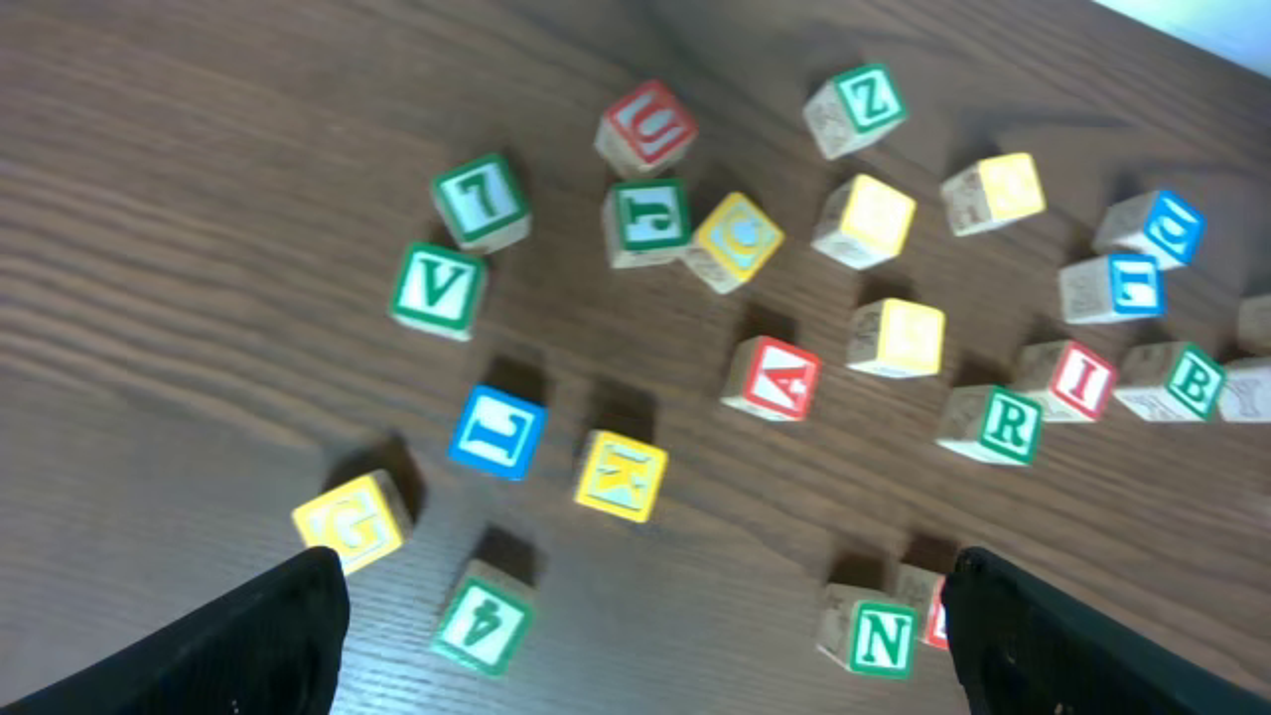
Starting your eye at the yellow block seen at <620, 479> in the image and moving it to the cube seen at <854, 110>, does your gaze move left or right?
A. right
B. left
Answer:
A. right
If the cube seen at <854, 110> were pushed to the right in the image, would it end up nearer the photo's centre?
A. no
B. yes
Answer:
A. no
